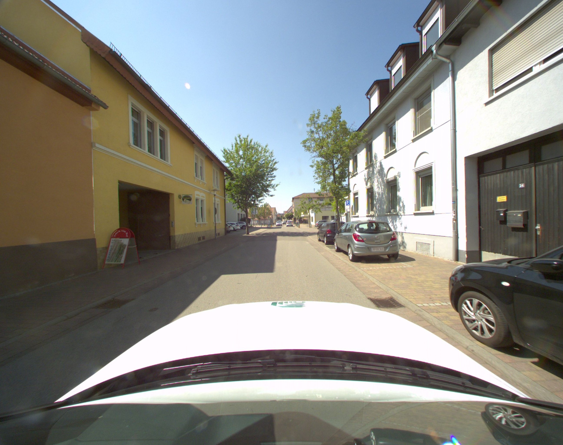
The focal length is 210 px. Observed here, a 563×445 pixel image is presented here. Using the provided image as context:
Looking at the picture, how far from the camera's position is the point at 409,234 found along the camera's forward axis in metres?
9.68

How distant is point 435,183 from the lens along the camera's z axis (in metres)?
7.95

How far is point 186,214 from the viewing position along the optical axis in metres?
14.2

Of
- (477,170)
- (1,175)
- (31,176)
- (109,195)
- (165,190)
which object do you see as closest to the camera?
(1,175)

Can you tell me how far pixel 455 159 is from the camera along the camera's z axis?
23.0 feet

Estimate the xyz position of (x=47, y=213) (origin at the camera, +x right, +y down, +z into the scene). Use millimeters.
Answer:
(-6305, -193, 5585)

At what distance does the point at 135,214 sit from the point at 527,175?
54.2 ft

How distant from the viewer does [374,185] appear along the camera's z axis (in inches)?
521

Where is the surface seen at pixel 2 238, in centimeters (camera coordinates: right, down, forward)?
(-624, 38, 465)

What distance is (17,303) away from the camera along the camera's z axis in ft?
15.8

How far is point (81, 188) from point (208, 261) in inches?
203

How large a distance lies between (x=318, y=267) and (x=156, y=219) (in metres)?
10.3

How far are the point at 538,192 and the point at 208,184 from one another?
63.0 feet

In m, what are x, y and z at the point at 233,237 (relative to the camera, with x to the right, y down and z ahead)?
(-5.45, 1.68, 21.99)

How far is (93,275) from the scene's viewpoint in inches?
267

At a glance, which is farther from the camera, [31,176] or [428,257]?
[428,257]

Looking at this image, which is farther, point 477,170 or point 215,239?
point 215,239

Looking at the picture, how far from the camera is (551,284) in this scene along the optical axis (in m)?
1.96

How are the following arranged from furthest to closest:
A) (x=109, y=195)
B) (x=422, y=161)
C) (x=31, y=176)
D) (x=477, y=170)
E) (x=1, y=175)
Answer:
(x=422, y=161)
(x=109, y=195)
(x=477, y=170)
(x=31, y=176)
(x=1, y=175)

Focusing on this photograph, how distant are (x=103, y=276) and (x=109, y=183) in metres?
3.28

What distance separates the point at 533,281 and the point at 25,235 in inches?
363

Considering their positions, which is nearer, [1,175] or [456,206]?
[1,175]

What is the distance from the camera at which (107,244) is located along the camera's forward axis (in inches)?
295
